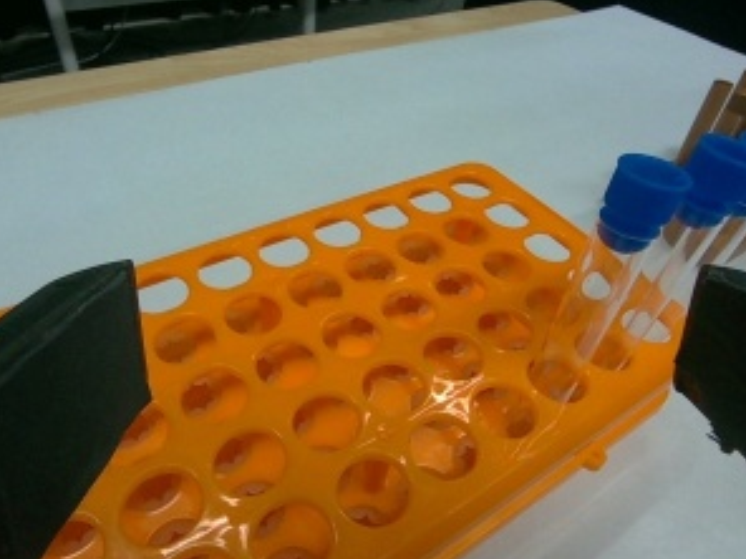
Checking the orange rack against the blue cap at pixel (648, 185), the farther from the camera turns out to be the orange rack.
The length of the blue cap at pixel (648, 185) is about 1 inch.
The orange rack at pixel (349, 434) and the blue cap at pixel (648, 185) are 4 inches apart.
